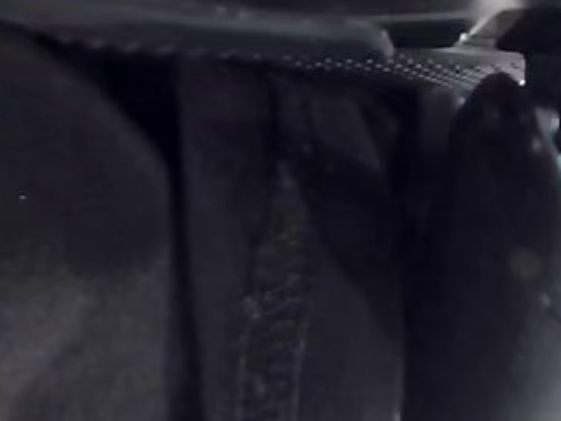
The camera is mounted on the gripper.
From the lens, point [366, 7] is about 56 millimeters away.
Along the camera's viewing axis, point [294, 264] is 69 millimeters out.
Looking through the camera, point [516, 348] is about 59 millimeters away.
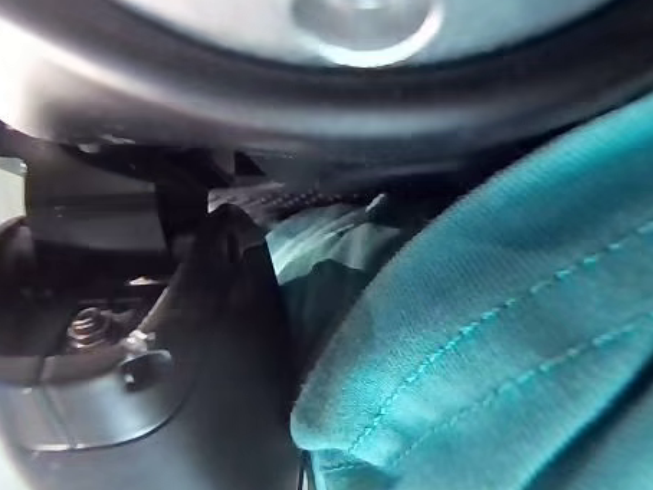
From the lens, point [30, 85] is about 53 millimeters away.
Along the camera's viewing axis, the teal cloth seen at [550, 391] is 51 millimeters out.
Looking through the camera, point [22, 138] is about 64 millimeters away.
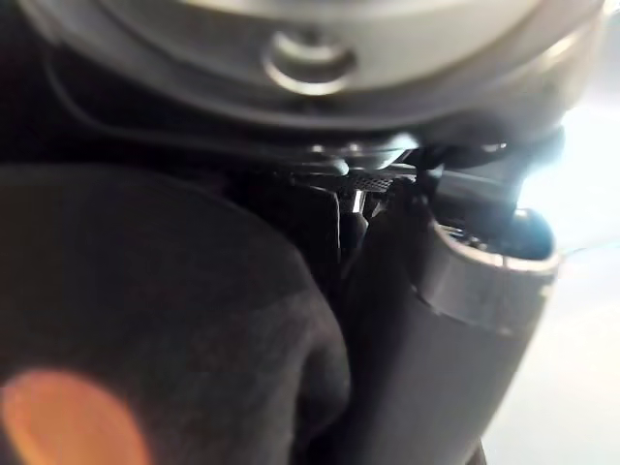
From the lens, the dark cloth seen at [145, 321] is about 50 millimeters away.
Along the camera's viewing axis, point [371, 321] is 64 millimeters out.
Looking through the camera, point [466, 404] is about 61 millimeters away.
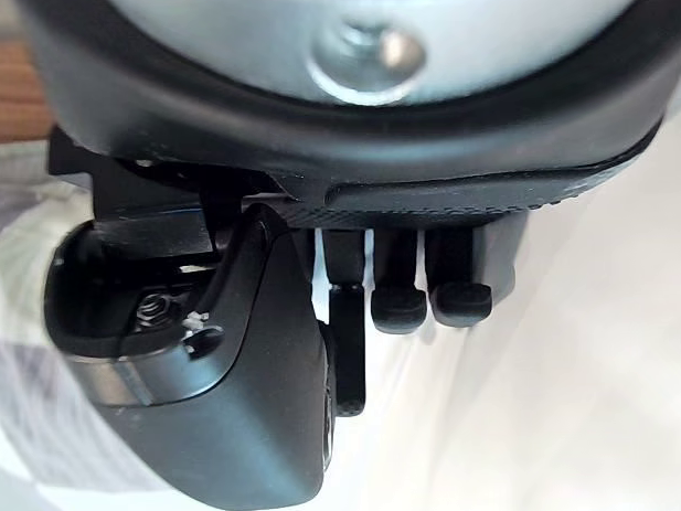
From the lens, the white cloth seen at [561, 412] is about 129 millimeters away.
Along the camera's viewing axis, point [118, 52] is 44 millimeters out.
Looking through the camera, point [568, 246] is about 120 millimeters away.
